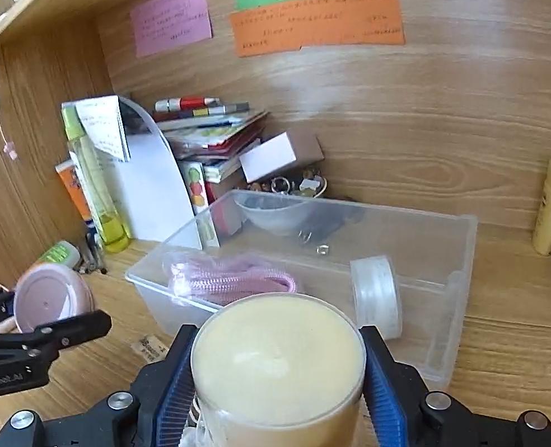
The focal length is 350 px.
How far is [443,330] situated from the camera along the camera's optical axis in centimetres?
25.2

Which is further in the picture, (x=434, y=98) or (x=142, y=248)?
(x=142, y=248)

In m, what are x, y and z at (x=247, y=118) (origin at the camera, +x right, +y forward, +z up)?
(-0.032, 0.394, 0.124)

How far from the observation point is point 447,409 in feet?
0.219

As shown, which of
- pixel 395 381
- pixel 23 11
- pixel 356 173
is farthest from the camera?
pixel 356 173

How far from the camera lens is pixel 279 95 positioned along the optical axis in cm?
41.8

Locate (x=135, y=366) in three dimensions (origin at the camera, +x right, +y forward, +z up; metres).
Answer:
(-0.128, 0.277, -0.128)

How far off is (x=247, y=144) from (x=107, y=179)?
0.715 ft

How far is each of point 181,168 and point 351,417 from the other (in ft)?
1.170

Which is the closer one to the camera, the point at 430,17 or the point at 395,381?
the point at 395,381

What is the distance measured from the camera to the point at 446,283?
0.961 ft

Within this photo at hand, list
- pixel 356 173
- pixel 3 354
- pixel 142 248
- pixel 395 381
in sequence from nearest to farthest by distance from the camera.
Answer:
1. pixel 395 381
2. pixel 3 354
3. pixel 356 173
4. pixel 142 248

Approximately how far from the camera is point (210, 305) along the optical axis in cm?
22.4

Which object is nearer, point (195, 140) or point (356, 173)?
point (195, 140)

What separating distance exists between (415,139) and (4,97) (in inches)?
21.64

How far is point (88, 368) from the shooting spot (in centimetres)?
27.9

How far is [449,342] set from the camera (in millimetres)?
159

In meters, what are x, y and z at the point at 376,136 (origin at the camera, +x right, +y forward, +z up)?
(0.118, 0.388, 0.104)

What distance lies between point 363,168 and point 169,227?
260 millimetres

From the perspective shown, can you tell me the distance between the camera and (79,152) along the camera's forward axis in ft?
1.292

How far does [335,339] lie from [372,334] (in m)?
0.014

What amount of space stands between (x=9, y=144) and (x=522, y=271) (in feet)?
2.122

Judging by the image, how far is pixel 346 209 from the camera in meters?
0.315
